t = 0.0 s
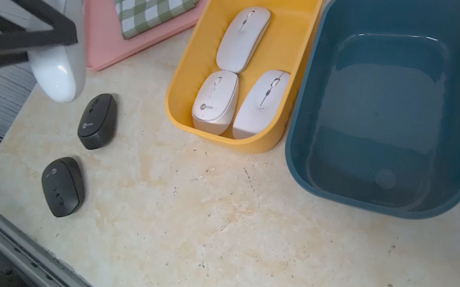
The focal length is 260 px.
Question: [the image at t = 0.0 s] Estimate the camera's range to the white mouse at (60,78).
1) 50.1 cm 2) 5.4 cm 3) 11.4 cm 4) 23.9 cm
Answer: 4)

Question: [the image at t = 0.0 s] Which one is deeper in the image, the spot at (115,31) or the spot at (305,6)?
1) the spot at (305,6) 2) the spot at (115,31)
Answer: 2)

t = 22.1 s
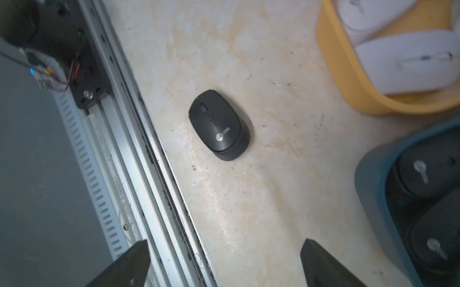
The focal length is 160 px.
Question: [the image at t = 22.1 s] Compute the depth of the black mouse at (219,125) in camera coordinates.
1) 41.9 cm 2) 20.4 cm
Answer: 2)

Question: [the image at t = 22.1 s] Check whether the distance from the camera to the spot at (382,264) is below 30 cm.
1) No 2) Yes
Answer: 2)

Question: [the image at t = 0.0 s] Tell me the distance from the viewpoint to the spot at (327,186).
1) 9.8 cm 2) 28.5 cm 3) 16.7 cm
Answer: 2)

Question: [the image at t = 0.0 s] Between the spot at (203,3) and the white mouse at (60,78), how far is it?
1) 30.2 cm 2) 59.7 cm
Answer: 1)

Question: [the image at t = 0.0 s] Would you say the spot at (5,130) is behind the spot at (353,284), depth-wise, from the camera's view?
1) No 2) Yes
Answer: 2)

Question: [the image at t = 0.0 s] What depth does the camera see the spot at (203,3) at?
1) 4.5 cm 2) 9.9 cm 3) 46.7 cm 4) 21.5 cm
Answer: 3)

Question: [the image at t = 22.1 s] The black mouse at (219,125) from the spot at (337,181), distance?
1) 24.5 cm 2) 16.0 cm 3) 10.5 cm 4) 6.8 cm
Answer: 2)

